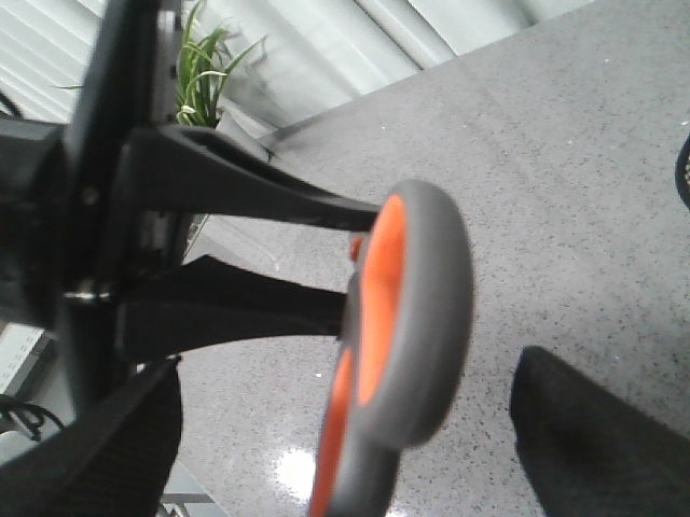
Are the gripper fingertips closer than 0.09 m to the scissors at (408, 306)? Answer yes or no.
yes
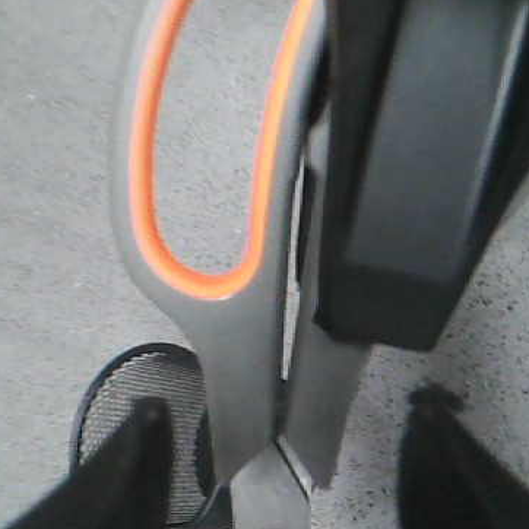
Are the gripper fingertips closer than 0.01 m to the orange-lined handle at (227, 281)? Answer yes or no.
no
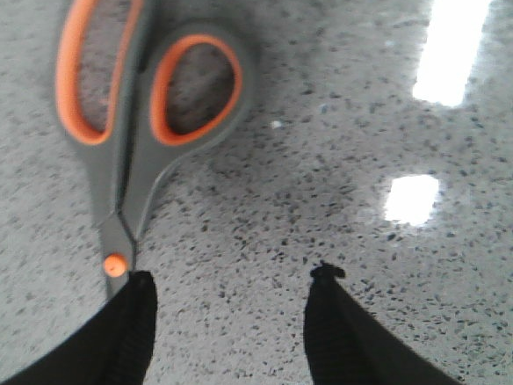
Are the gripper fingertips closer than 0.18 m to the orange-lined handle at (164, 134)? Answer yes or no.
yes
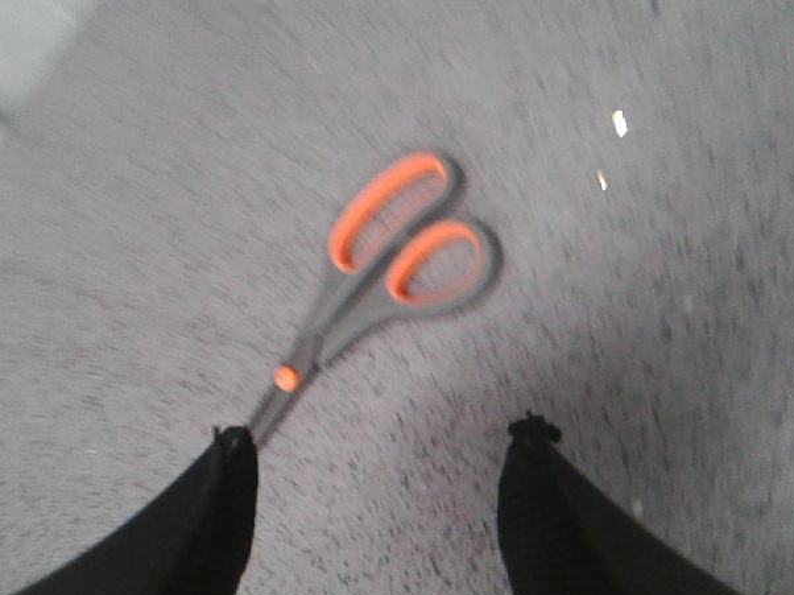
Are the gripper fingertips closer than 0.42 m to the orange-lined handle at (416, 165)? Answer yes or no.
yes
